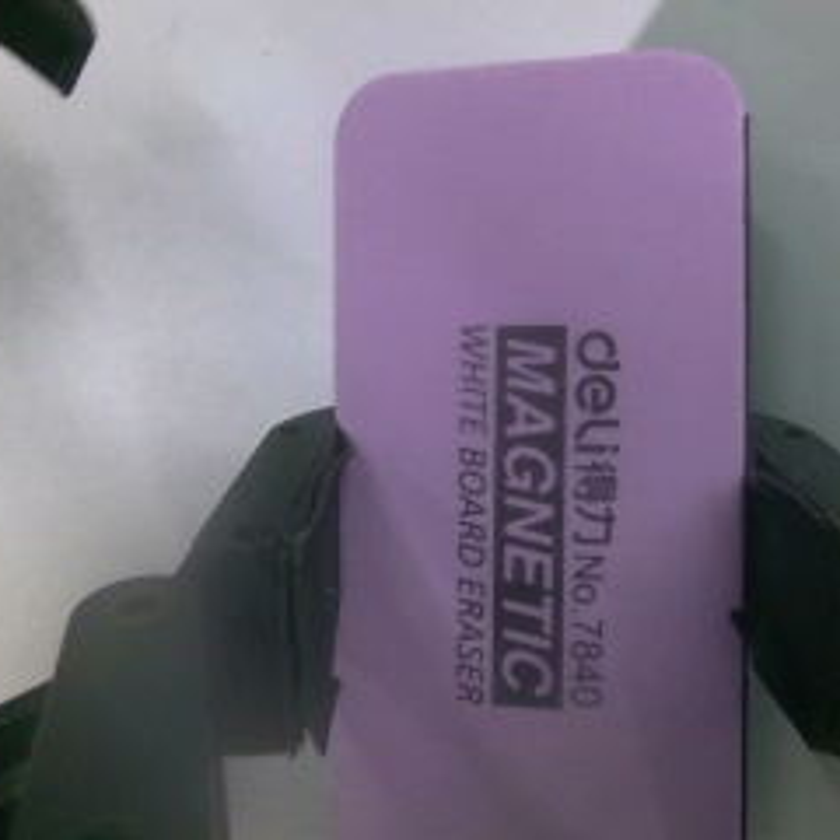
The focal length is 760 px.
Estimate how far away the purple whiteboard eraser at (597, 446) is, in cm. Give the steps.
Actual size ~ 4.2 cm
Edge pixels: (355, 446), (743, 446)
Size in the image = 743 - 355 = 388 px
Depth = focal length * actual size / size in the image = 760 * 4.2 / 388 = 8.2 cm
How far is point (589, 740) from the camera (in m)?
0.08
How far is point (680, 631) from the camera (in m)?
0.08
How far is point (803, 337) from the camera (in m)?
0.10
